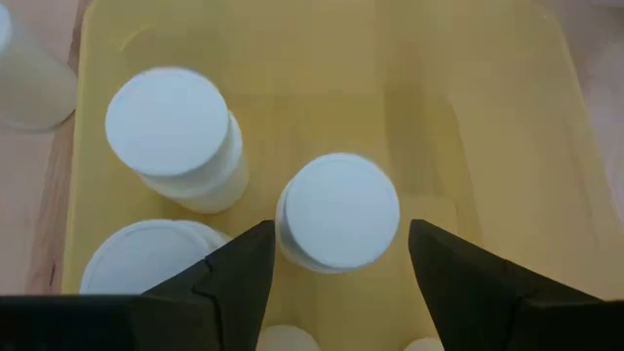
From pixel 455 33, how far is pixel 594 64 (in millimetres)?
106

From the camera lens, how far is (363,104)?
0.618ft

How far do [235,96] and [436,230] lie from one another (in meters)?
0.131

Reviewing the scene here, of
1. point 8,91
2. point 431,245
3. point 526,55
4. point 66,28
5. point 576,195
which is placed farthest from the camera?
point 526,55

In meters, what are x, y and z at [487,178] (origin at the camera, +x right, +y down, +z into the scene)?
(0.104, 0.001, 0.189)

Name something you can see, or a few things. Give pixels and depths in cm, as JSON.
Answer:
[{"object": "basket", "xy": [468, 117], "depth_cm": 19.7}]

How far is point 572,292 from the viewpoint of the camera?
0.061m

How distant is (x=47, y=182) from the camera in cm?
15.3

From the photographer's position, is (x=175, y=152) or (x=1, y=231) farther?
(x=1, y=231)

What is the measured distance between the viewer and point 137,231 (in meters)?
0.087

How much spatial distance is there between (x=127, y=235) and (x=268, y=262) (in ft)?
0.130

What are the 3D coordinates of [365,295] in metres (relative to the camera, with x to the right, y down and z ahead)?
(0.026, 0.061, 0.162)

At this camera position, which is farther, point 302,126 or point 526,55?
point 526,55

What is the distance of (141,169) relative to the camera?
92 mm

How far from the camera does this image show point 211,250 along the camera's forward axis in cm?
8.9

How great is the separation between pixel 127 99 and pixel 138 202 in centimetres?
7.6

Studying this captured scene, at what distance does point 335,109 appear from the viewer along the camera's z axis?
0.185m

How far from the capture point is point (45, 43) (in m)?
0.169
